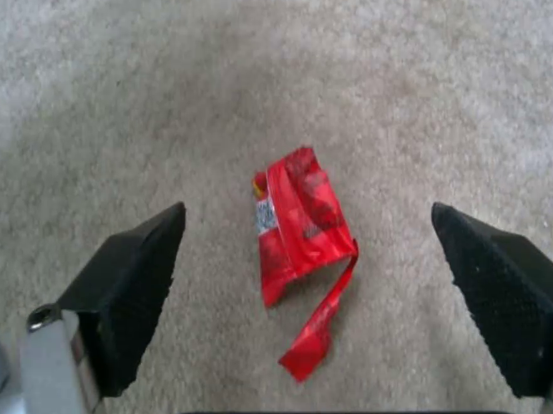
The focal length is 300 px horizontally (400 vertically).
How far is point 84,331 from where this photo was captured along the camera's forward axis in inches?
3.01

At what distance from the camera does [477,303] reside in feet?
0.318

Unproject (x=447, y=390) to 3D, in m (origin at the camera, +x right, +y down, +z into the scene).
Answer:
(0.084, 0.068, 0.146)

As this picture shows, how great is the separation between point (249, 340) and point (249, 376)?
0.043 feet

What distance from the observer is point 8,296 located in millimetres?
153

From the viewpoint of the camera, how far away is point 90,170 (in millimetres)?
188

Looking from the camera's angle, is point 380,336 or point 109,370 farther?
point 380,336

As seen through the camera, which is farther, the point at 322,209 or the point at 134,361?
the point at 322,209

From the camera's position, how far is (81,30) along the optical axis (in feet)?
0.777

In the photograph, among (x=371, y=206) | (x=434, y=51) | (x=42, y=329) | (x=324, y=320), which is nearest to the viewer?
(x=42, y=329)

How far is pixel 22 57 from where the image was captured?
0.223 metres

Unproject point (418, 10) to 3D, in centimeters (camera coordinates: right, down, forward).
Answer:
(11.9, -12.4, 25.5)

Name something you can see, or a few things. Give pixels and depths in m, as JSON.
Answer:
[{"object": "red wrapper", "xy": [299, 232], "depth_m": 0.150}]

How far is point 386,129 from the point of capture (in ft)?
0.682

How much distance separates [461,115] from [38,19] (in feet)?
1.061

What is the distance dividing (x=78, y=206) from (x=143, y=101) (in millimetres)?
67

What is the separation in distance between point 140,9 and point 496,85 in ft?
0.920

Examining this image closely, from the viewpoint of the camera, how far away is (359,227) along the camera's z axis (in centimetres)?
18.0
